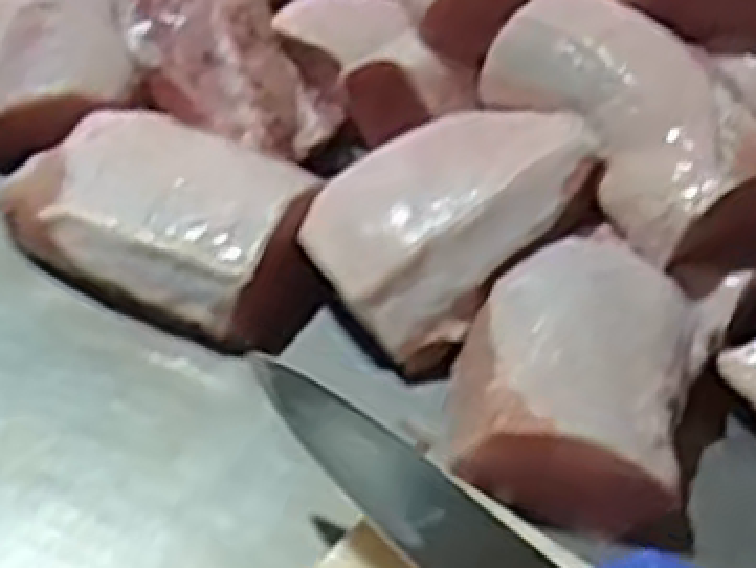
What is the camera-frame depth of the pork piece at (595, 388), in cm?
73.9
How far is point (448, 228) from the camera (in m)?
0.769
